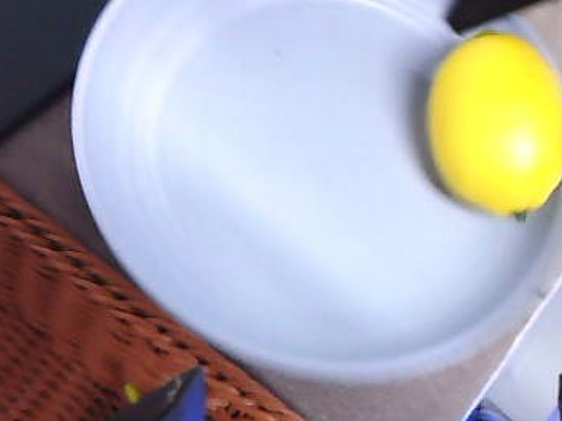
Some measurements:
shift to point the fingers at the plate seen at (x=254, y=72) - left by 72 millimetres, up by 22 millimetres
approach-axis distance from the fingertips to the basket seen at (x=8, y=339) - 184 millimetres
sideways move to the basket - left by 174 millimetres
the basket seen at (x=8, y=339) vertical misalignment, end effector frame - down by 87 millimetres
